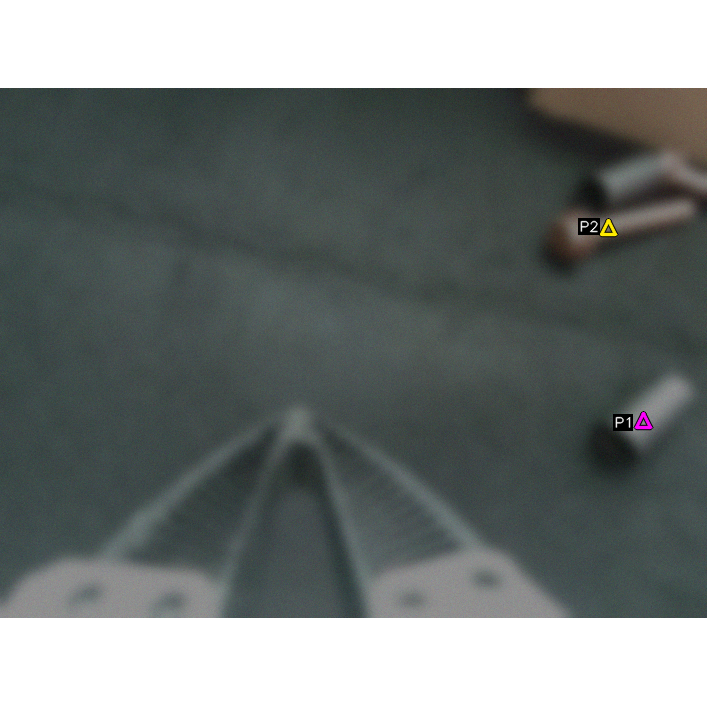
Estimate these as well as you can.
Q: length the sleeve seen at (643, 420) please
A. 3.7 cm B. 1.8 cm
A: A
